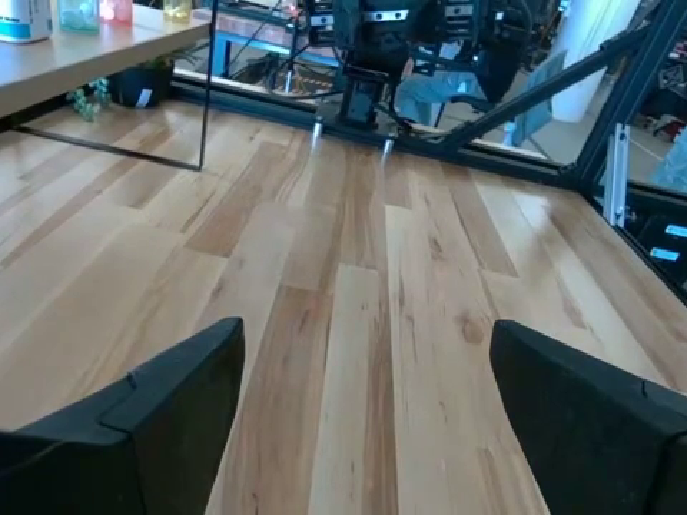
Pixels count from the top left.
gripper to the blue label at (9, 27): go left or go right? left
how far away is the blue label at (9, 27) from the camera in this shot
Report lengths in cm. Leave out the unit. 22.6
To aim straight at the blue label at (9, 27), how far up or down in the gripper's own frame should the gripper travel? Report lengths in cm. up 8.7
